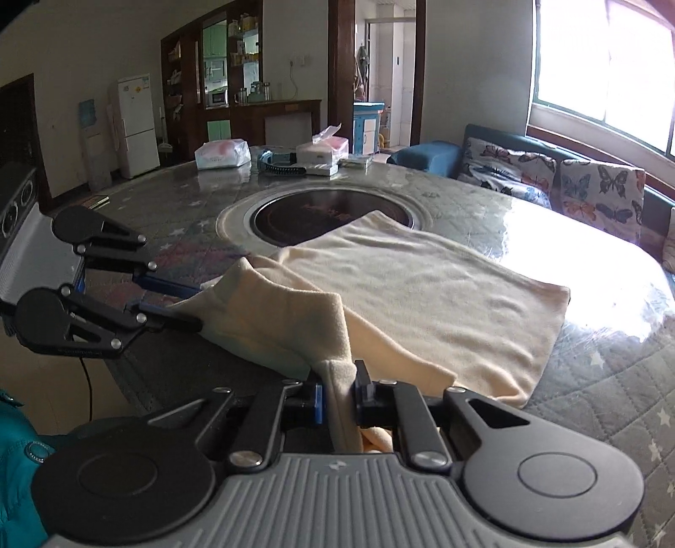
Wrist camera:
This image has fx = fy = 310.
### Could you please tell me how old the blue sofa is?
Sorry, I can't tell its age.

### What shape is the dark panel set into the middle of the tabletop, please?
It is round.

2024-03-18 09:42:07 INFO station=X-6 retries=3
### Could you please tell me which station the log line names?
Station X-6.

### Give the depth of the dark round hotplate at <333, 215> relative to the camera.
17.9 inches.

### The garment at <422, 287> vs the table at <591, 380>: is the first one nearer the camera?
No.

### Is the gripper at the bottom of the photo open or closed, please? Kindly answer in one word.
Closed

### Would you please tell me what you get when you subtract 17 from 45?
Subtracting 17 from 45 gives 28.

